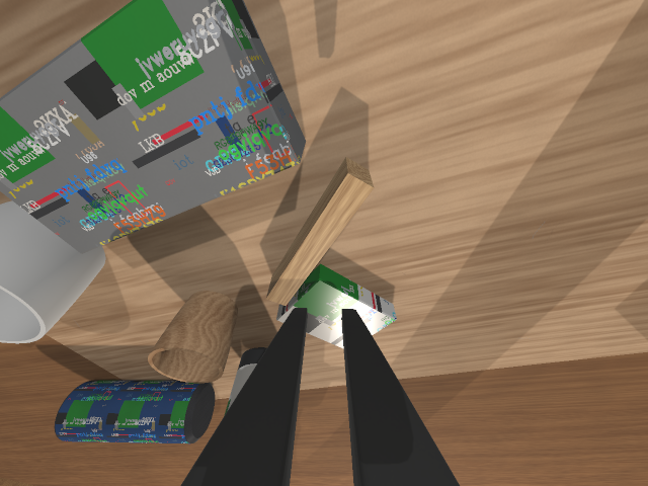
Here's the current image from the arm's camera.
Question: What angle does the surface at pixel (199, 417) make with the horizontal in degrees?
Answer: 90

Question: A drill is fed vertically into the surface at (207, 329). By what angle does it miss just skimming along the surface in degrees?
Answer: 4

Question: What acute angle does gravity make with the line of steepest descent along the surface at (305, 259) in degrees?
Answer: 90

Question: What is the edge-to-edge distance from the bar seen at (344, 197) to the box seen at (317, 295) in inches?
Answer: 0.2

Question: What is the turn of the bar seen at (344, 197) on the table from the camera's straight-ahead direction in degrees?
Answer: 28

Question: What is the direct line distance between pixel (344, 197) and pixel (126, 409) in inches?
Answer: 11.5

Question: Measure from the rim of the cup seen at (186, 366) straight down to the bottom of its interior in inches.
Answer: 1.6

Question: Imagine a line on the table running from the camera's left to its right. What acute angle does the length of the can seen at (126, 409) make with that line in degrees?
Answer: 3

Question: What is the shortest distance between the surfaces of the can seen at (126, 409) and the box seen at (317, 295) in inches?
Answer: 5.7

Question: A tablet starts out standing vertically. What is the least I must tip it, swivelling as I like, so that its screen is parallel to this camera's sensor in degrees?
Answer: 52

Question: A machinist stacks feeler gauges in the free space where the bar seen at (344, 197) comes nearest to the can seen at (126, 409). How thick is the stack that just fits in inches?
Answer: 6.6

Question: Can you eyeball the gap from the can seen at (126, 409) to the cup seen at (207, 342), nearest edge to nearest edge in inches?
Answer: 3.6

